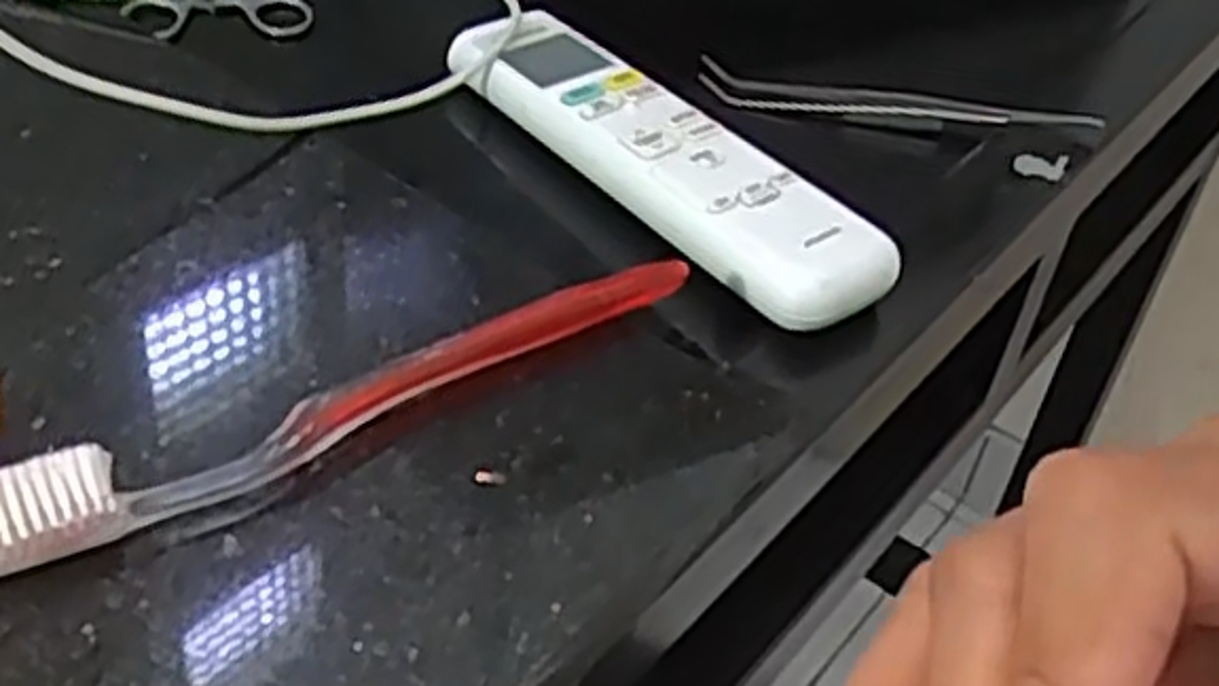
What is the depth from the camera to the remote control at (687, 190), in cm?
41.4
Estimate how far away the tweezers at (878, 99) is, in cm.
46.9
